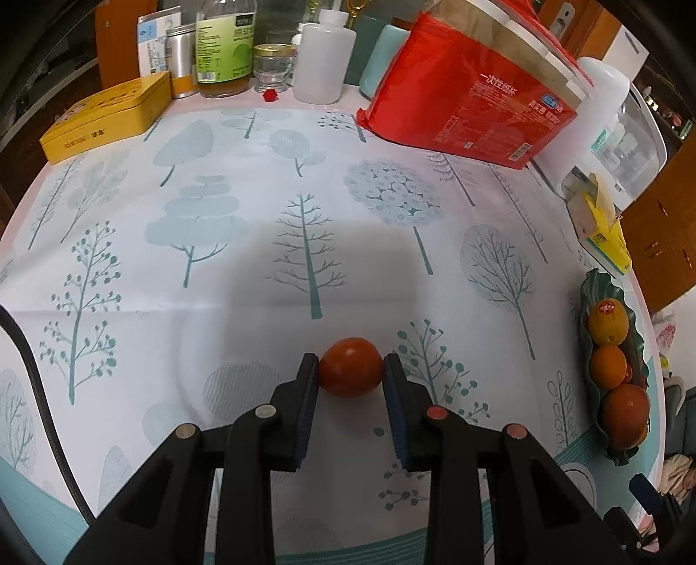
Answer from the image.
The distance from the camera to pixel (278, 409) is seven centimetres.
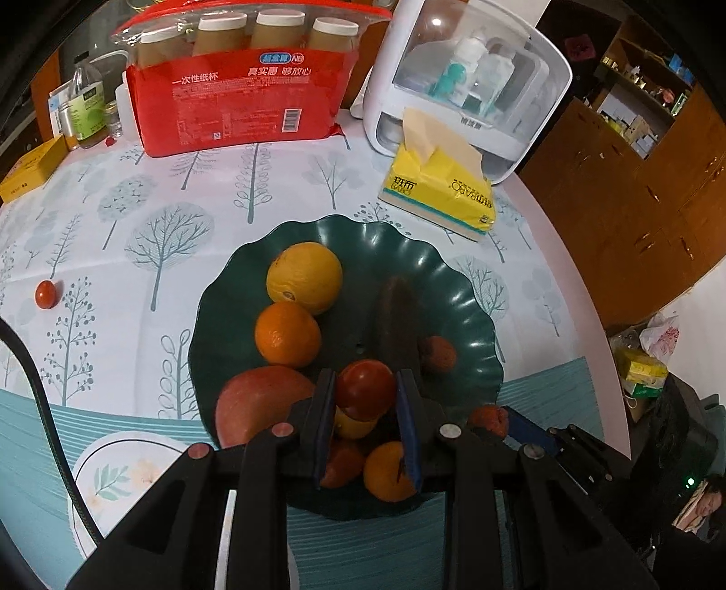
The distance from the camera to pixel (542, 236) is forty centimetres.
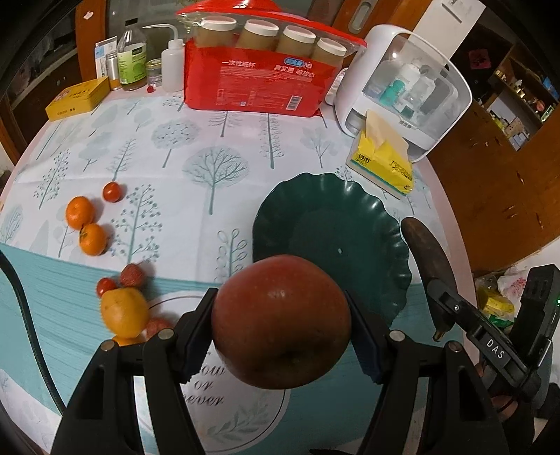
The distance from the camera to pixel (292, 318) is eight centimetres.
